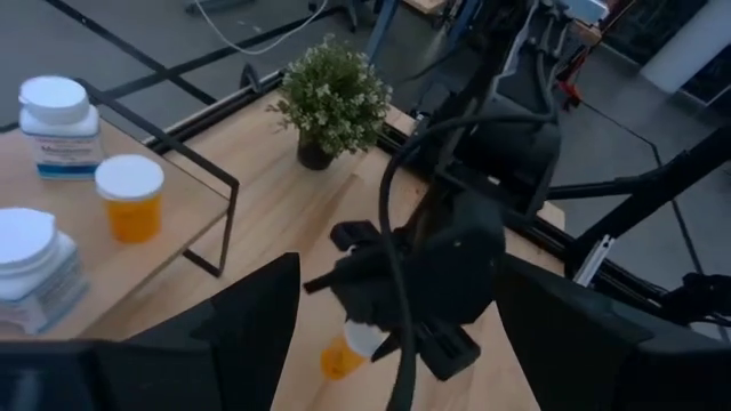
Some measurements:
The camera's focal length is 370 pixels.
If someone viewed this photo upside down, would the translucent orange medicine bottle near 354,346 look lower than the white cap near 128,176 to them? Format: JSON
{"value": "no"}
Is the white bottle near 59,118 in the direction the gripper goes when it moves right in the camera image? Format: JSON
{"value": "no"}
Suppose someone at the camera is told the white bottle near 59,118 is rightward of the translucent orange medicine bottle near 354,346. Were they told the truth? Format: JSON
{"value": "no"}
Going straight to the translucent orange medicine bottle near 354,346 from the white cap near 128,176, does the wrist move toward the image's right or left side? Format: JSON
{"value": "right"}
